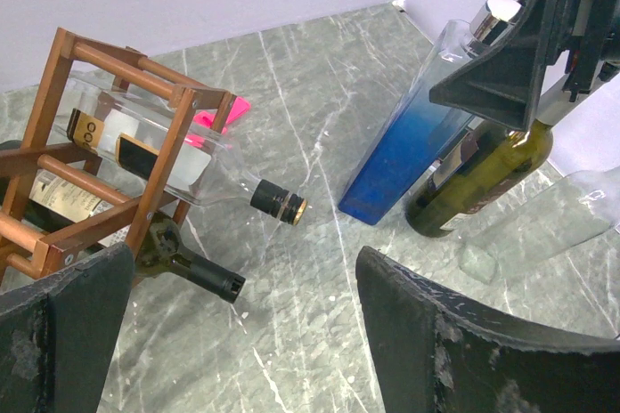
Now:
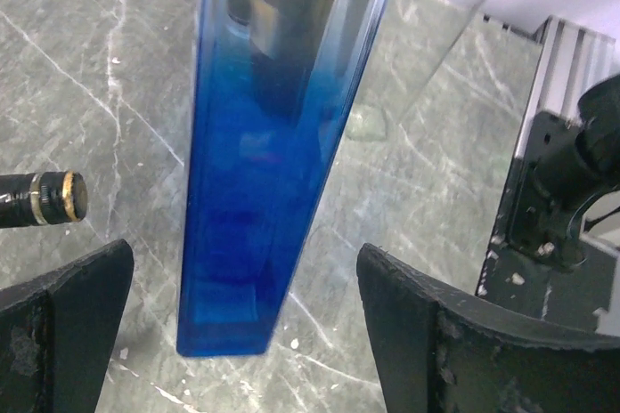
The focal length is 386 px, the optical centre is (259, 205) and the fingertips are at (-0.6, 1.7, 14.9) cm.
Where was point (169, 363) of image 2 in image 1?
[268, 338]
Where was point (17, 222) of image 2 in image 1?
[267, 210]
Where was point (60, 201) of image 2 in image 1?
[294, 212]
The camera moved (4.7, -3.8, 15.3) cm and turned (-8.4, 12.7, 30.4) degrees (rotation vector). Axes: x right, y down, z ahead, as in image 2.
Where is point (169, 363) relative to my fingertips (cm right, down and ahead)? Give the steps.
Same point in image 1: (268, 338)
Lens distortion: small
Corrected for the turn = (268, 338) rotated by (8.4, -12.7, -30.4) degrees = (237, 280)
Shift in y = 280 − 363 = -83 px
Pixels from centre = 280 − 205 = 75 px
Depth = (focal length × move down − pixels from centre × move ahead) / shift = (386 × (-3.8) − 75 × 15.3) / (-83) = (-1466.8 − 1147.5) / (-83) = -2614.3 / (-83) = 31.5 cm
Right of the camera ≈ -7.4 cm
Down from the camera ≈ 13.1 cm
From the fingertips = (right, down, depth) − fingertips = (-7.4, 13.1, 31.5) − (-0.6, 1.7, 14.9) = (-6.8, 11.4, 16.6) cm
Between the fingers? no
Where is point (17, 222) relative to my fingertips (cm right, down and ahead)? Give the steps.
Same point in image 1: (267, 210)
Lens distortion: small
Corrected for the turn = (267, 210) rotated by (8.4, -12.7, -30.4) degrees = (170, 173)
Shift in x = 170 − 17 = 153 px
Pixels from centre = 170 − 259 = -89 px
Depth = (focal length × move right − pixels from centre × move ahead) / shift = (386 × 4.7 − (-89) × 15.3) / 153 = (1814.2 − (-1361.7)) / 153 = 3175.9 / 153 = 20.8 cm
Right of the camera = (x − centre x) × depth / focal length = (17 − 259) × 20.8 / 386 = -13.0 cm
Down from the camera = (y − centre y) × depth / focal length = (222 − 205) × 20.8 / 386 = 0.9 cm
From the fingertips = (right, down, depth) − fingertips = (-13.0, 0.9, 20.8) − (-0.6, 1.7, 14.9) = (-12.4, -0.8, 5.9) cm
Between the fingers? no
